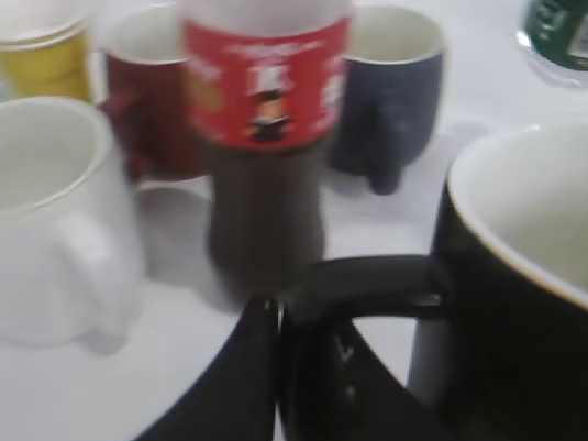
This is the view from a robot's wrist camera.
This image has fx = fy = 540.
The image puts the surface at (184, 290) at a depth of 282 mm.
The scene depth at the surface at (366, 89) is 299 mm.
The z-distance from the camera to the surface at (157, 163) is 335 mm.
